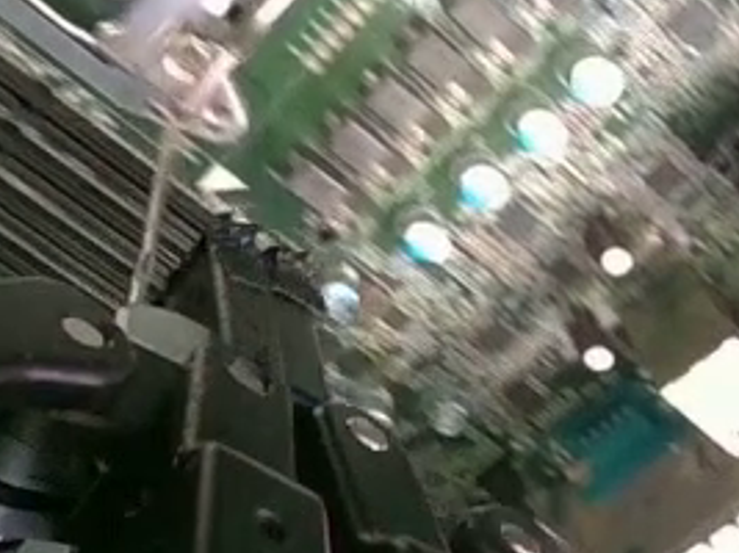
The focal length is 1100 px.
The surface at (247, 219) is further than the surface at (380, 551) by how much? Approx. 11.4 cm.
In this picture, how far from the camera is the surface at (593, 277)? Approx. 23.1 cm.
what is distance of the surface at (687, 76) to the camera Approx. 21.2 cm.
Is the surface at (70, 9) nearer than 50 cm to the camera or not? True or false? True.
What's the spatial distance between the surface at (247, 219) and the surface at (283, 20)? Approx. 4.0 cm.
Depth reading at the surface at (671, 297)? Approx. 22.8 cm.
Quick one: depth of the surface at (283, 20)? Approx. 19.8 cm.
